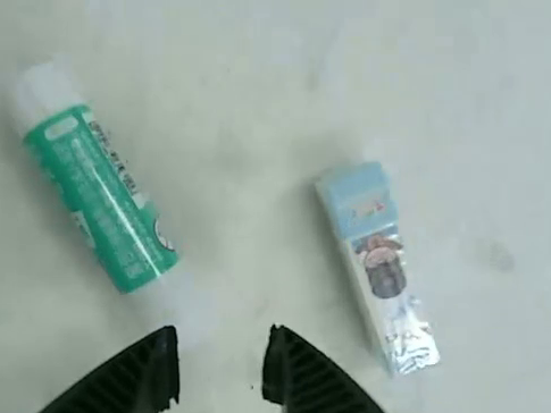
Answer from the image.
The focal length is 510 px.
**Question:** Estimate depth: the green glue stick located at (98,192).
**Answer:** Somewhere near 12.7 cm.

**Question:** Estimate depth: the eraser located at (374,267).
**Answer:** Somewhere near 13.3 cm.

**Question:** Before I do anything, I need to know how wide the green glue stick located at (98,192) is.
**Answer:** Around 1.8 cm across.

